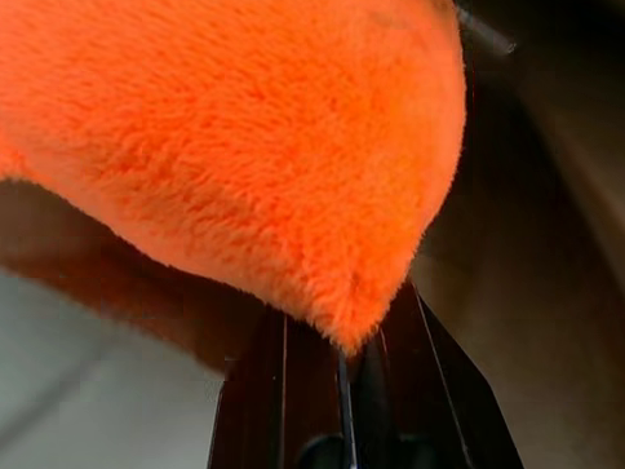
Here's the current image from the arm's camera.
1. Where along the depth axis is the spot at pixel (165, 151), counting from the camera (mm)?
63 mm.
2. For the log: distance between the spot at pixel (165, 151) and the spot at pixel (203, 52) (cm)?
It's about 1.3 cm.
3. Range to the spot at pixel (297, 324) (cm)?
The depth is 6.9 cm.
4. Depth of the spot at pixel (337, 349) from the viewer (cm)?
Its depth is about 6.8 cm.
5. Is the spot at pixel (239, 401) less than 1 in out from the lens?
no
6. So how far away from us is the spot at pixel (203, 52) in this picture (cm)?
Looks like 6.2 cm.
